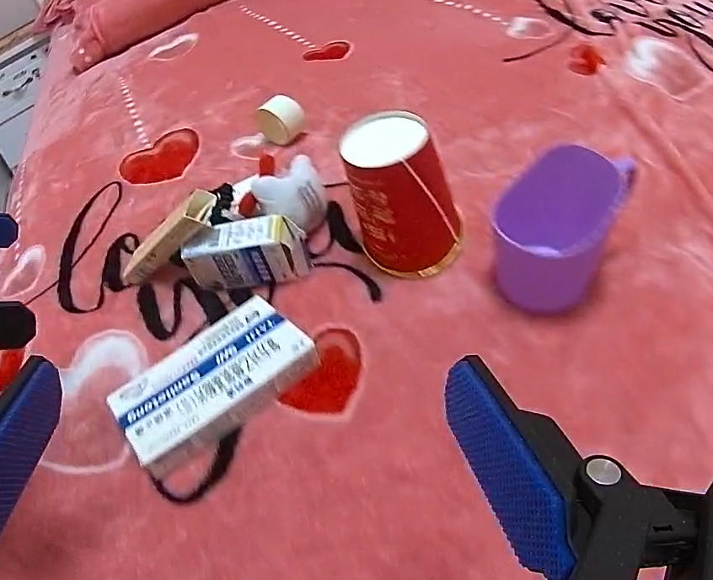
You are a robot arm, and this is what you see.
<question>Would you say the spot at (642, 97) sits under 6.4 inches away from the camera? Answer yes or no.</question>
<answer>No.</answer>
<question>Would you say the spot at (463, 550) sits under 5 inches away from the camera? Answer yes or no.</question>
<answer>No.</answer>
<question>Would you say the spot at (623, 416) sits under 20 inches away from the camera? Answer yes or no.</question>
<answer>Yes.</answer>
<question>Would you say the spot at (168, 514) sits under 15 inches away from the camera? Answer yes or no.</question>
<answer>Yes.</answer>
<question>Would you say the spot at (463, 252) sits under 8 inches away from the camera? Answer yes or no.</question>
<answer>No.</answer>
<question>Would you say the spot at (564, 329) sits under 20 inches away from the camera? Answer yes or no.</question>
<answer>Yes.</answer>
